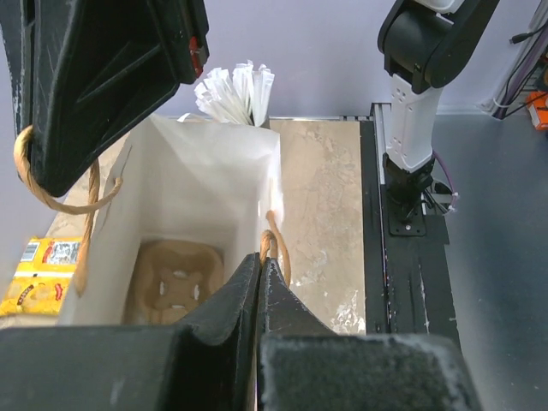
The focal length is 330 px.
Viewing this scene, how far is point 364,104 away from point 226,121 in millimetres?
416

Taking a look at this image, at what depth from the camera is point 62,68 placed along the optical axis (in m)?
0.122

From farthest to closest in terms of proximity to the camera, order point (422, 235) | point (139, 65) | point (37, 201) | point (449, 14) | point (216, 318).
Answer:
point (37, 201) → point (422, 235) → point (449, 14) → point (139, 65) → point (216, 318)

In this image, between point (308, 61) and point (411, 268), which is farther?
point (308, 61)

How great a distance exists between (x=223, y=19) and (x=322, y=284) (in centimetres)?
61.2

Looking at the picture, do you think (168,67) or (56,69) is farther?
(168,67)

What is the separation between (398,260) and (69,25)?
2.060 ft

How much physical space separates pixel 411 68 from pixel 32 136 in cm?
39.9

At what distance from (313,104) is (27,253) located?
29.58 inches

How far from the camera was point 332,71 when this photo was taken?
2.669 feet

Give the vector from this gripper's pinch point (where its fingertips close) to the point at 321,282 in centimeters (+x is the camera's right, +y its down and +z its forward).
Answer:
(8.8, 11.7, 48.5)

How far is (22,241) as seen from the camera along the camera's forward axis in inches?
27.37

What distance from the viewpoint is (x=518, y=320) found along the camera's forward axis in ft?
1.836

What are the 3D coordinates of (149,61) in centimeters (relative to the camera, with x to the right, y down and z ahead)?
(-6.3, -7.1, 16.0)

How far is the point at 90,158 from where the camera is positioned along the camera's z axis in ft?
0.489

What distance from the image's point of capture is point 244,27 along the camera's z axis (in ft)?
2.452

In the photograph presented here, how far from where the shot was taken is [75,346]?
0.106 feet

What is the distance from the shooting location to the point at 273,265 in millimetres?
127

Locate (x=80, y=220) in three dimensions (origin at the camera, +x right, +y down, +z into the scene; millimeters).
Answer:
(-458, 28, 763)

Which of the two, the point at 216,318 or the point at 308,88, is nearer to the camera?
the point at 216,318

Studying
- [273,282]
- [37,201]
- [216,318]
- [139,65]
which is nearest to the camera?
[216,318]

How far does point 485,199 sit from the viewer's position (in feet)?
2.277

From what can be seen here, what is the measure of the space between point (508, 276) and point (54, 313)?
84.6 cm

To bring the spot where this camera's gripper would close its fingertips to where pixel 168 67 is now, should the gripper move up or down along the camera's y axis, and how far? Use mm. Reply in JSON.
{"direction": "up", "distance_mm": 94}

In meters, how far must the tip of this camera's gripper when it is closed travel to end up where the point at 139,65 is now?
0.105

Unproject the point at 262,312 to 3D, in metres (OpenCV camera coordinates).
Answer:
(-0.004, 0.027, 0.085)

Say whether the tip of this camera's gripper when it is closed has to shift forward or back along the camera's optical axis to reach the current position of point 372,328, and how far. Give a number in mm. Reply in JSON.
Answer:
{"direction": "forward", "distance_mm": 433}
